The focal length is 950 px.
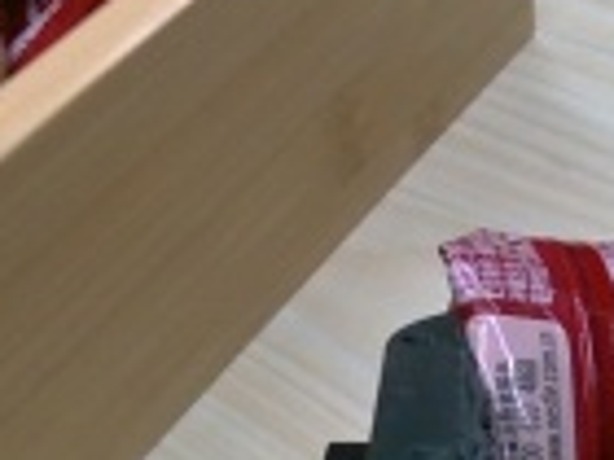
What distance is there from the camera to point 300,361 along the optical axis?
198 millimetres

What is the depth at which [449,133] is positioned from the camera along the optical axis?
0.232m

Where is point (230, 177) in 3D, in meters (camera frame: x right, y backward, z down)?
(-0.013, -0.181, -0.009)

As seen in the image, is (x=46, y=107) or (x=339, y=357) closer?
(x=46, y=107)

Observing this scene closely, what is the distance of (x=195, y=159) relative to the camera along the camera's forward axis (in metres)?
0.172

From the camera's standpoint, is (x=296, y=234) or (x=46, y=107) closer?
(x=46, y=107)

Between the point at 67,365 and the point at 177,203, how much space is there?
0.033 meters

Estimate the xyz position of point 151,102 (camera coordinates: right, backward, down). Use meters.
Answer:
(-0.024, -0.160, -0.020)

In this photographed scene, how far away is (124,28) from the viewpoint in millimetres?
155

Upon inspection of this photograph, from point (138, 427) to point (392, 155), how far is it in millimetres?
82

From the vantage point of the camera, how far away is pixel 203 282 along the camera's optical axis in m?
0.186

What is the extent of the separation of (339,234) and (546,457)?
13.2cm

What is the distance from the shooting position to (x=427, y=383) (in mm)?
83

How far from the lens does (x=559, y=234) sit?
205mm

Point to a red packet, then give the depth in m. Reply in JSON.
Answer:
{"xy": [554, 440], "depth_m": 0.085}

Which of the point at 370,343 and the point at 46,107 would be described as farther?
the point at 370,343

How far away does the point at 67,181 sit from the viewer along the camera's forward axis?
0.503 ft

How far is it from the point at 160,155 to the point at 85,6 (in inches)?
1.17
